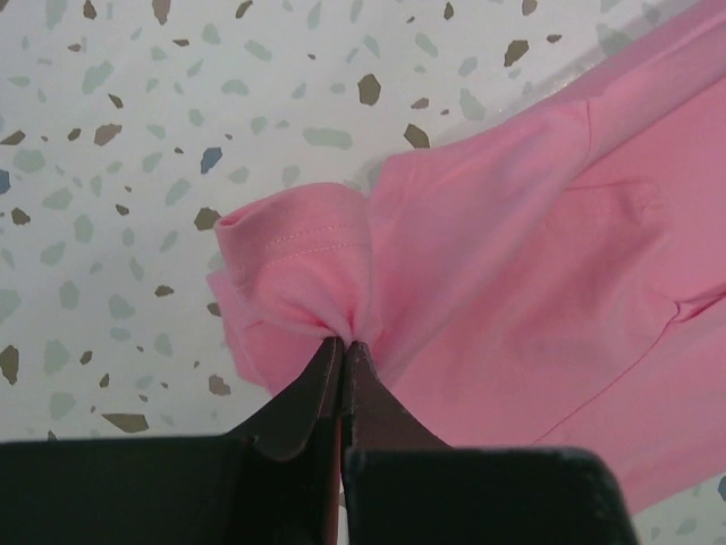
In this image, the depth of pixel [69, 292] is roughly 29.4 centimeters.
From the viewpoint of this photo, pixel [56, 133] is 28.9 centimeters away.
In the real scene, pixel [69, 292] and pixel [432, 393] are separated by 24.9 centimeters, point to point.
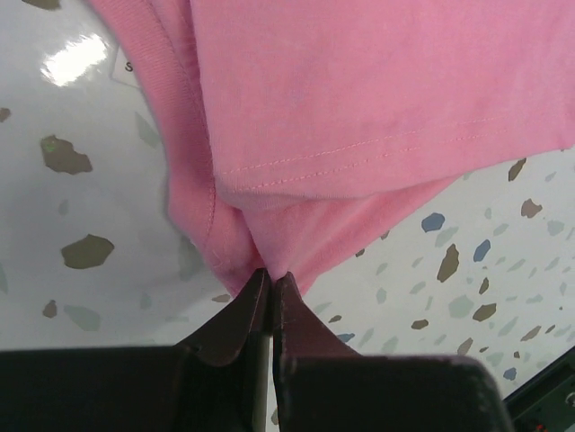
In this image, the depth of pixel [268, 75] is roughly 12.5 centimeters.
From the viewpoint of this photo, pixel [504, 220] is 21.7 centimeters away.
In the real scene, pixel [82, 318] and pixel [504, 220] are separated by 23.7 centimeters, point to point.
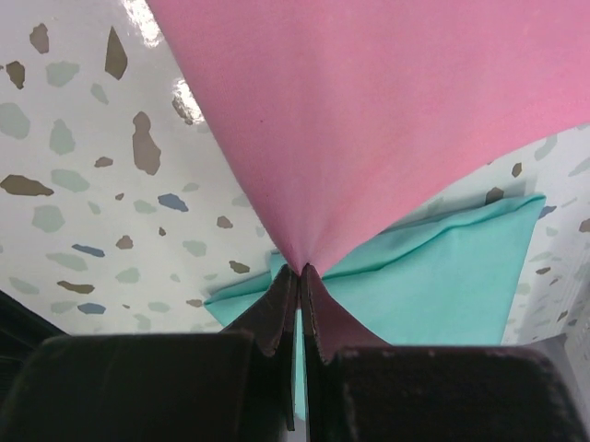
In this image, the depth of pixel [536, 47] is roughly 16.2 centimeters.
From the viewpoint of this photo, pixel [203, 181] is 18.1 centimeters away.
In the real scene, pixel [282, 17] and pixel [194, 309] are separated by 18.9 centimeters, point to point.
